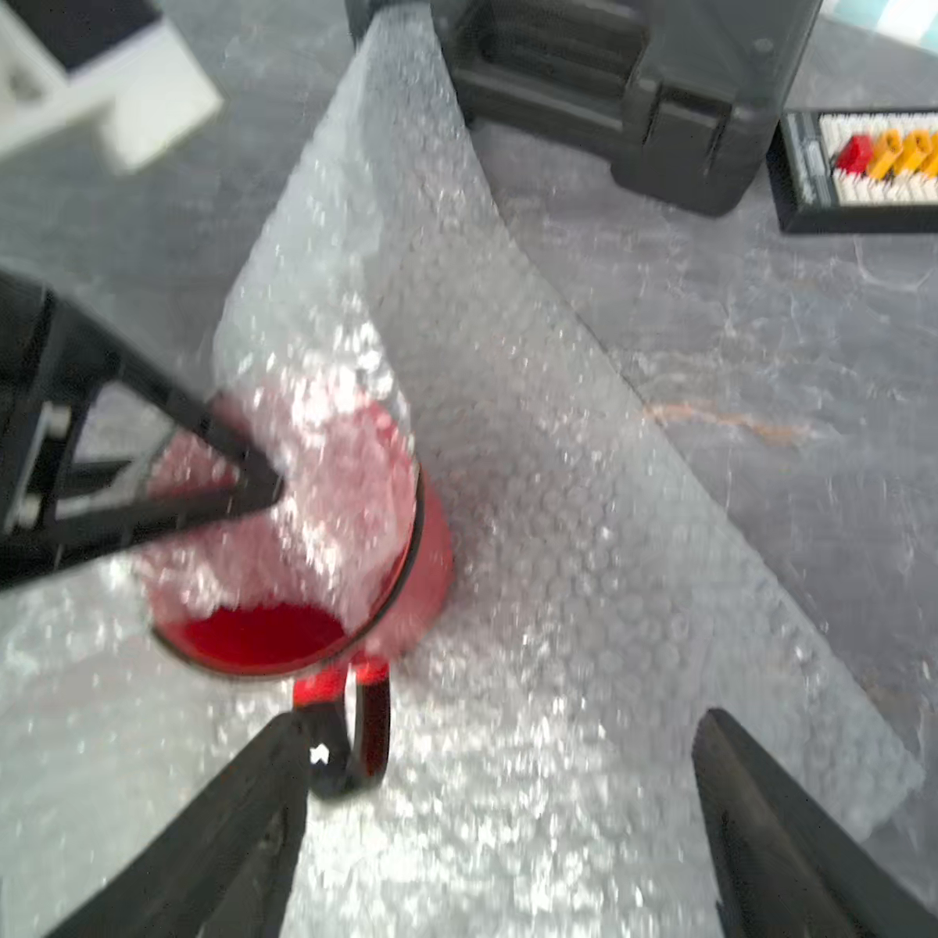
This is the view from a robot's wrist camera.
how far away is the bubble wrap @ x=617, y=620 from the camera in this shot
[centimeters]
23.1 centimeters.
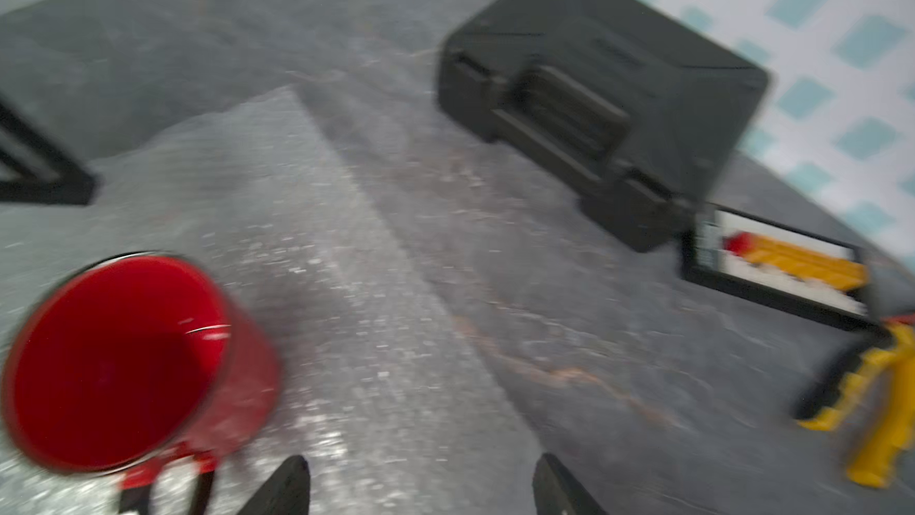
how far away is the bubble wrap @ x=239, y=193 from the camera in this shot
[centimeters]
29.9 centimeters.
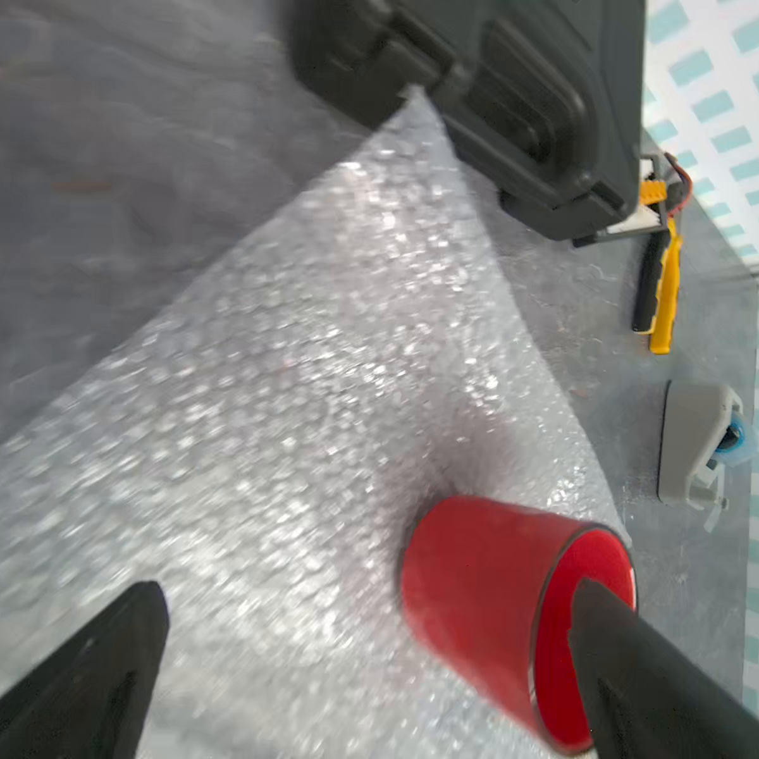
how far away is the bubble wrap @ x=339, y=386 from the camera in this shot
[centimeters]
20.9 centimeters.
